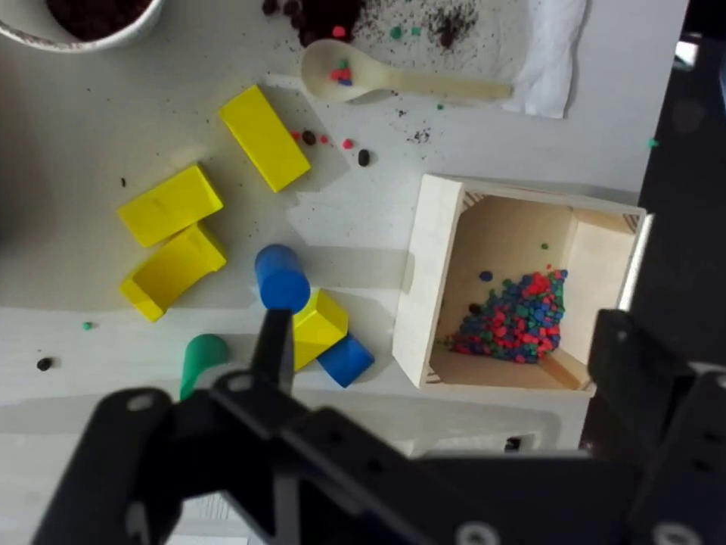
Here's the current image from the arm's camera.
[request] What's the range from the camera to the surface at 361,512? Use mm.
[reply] approximately 78 mm
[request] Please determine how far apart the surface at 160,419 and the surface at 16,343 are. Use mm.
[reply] approximately 307 mm
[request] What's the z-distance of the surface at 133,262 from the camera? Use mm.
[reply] approximately 351 mm
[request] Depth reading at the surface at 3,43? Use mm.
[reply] approximately 304 mm
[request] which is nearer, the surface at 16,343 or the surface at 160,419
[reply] the surface at 160,419
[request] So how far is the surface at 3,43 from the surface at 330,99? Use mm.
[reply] approximately 189 mm
